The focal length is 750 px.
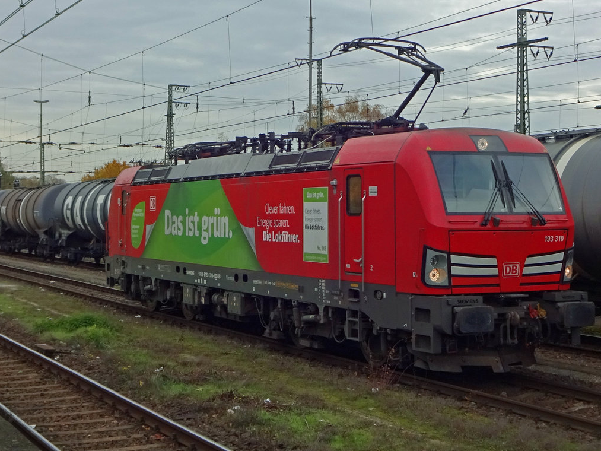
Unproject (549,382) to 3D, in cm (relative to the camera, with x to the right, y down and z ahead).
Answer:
(329, 207, 988)

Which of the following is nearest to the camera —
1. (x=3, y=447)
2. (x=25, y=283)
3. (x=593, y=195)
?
(x=3, y=447)

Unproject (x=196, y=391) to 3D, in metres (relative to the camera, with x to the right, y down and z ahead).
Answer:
(-1.34, 2.14, 9.73)

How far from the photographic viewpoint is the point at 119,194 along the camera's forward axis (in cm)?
1851

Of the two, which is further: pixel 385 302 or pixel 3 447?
pixel 385 302

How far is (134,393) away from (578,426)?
5.48m

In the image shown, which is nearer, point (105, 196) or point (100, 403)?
point (100, 403)

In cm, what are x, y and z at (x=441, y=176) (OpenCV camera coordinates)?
(179, -62, 951)

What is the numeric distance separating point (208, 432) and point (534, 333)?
4410 millimetres

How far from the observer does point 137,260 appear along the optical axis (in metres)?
17.5

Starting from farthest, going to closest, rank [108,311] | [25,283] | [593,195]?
[25,283] > [108,311] > [593,195]

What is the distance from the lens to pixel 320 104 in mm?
29162

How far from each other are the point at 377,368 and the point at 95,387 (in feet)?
12.6

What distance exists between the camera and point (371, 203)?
10.1m

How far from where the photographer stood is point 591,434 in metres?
7.83

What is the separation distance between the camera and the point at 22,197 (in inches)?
1454

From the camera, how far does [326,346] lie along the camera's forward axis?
13.0 metres

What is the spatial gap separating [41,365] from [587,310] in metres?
8.09

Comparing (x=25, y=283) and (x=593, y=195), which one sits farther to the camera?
(x=25, y=283)

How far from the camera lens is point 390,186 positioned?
9.84 m

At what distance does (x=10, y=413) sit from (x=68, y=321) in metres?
7.15

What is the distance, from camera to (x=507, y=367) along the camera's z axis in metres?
9.74

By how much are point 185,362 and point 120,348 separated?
1859mm
